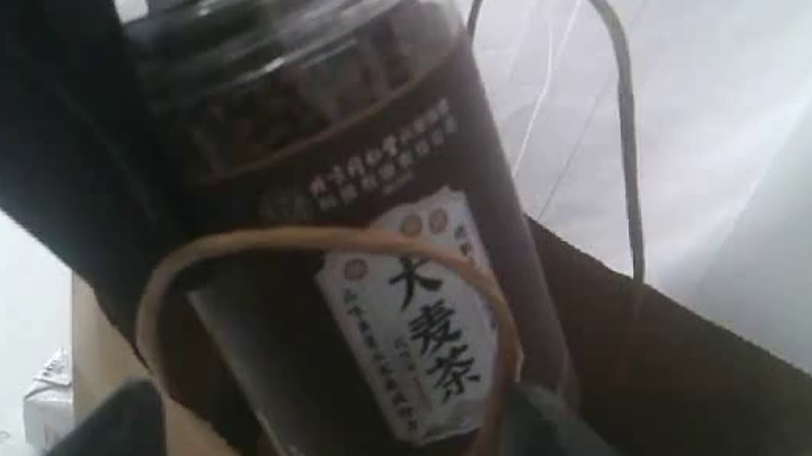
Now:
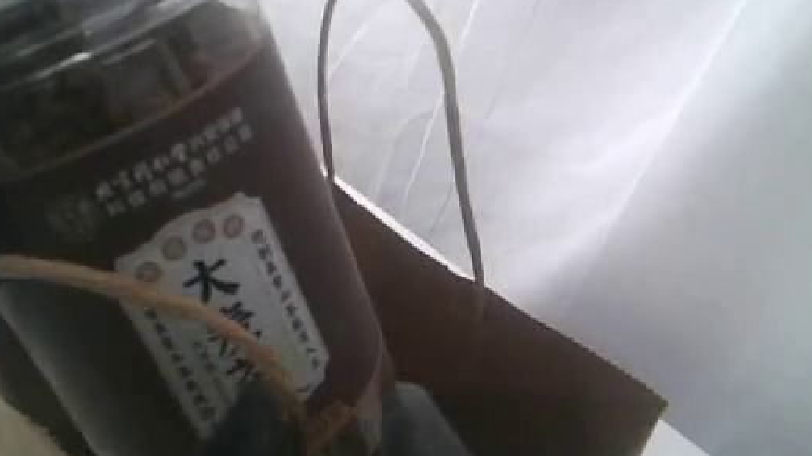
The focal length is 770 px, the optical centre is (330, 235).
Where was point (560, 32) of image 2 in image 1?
[679, 16]
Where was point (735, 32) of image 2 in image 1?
out of view
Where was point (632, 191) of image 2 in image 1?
[760, 183]
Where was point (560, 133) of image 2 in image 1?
[678, 123]
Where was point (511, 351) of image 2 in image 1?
[674, 349]
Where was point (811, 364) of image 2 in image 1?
out of view
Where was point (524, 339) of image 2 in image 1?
[689, 336]
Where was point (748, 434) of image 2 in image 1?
out of view
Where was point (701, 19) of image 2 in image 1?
out of view
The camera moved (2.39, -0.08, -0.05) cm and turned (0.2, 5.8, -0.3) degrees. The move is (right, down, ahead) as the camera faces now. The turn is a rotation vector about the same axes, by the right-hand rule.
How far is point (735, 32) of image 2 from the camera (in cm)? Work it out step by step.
Same point in image 1: out of view, so can't triangulate
Depth: about 56.7 cm
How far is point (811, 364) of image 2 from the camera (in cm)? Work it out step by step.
Same point in image 1: out of view, so can't triangulate
Depth: about 62.1 cm
